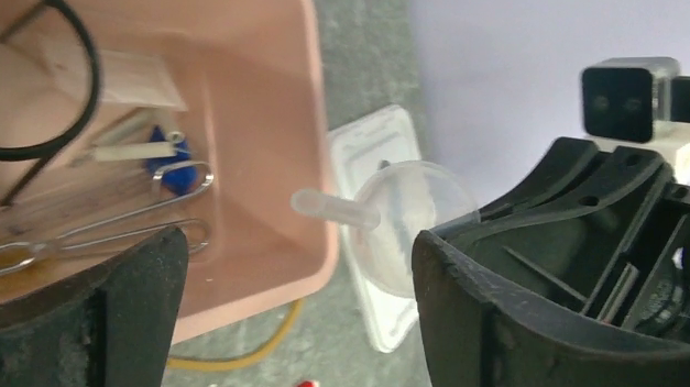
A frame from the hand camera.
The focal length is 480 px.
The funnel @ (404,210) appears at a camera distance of 21.4 cm.
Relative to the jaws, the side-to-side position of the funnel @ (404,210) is 4.5 cm right.
